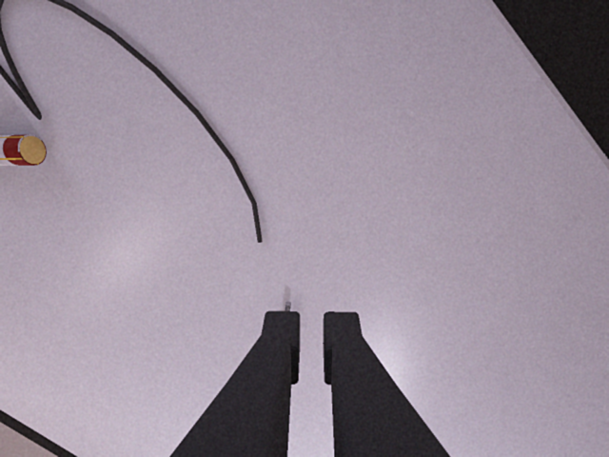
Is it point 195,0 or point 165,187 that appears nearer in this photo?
point 195,0

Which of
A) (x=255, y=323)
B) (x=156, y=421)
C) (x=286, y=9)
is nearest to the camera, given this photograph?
(x=286, y=9)

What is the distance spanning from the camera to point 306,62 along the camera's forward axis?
17.8 cm

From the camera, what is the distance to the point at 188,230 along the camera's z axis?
0.258 metres

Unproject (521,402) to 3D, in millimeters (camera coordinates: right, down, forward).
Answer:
(147, 118, 271)

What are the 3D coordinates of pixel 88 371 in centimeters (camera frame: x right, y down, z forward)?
(-22.5, 14.9, 41.6)

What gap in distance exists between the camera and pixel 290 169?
21.2 centimetres

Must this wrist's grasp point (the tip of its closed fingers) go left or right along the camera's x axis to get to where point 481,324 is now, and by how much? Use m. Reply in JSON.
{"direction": "right", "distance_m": 0.104}

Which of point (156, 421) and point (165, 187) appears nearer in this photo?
point (165, 187)

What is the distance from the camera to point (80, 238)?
0.958 ft

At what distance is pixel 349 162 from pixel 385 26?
63mm

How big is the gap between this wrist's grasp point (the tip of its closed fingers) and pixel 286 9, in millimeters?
131

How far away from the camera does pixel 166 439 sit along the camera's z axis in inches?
18.39

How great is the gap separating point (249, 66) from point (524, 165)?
5.23 inches

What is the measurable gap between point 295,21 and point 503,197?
0.125 metres

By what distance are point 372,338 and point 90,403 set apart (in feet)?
1.223

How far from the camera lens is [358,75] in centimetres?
17.5

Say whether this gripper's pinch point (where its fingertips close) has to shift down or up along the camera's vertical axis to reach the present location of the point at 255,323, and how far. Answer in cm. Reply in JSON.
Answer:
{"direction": "down", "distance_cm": 4.0}

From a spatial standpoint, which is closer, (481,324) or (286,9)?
(286,9)

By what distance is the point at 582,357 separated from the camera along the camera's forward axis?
0.769ft

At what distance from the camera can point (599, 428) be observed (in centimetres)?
26.6

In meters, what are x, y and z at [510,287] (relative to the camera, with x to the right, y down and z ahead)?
(0.113, 0.032, 0.219)

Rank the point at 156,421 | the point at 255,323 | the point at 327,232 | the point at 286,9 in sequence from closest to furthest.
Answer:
the point at 286,9 → the point at 327,232 → the point at 255,323 → the point at 156,421

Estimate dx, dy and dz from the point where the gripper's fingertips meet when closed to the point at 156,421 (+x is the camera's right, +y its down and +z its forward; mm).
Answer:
(-167, 184, 324)

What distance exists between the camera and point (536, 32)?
0.901 m

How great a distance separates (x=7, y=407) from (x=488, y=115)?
68.2 cm

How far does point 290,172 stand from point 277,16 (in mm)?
74
